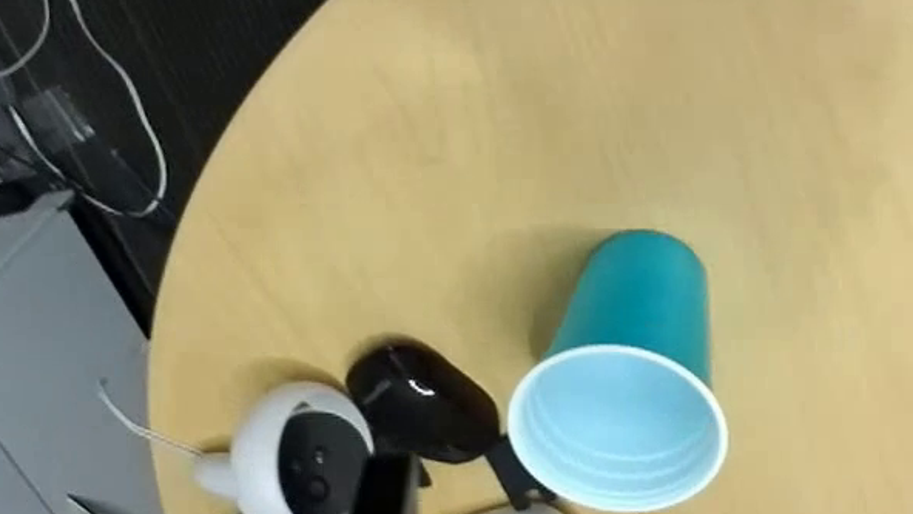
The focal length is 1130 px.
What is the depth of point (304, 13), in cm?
130.7
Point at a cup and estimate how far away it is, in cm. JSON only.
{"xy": [616, 415], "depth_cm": 55.8}
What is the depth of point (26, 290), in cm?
142.6
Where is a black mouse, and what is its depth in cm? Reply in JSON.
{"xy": [424, 405], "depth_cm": 62.8}
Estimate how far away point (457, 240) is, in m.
0.59
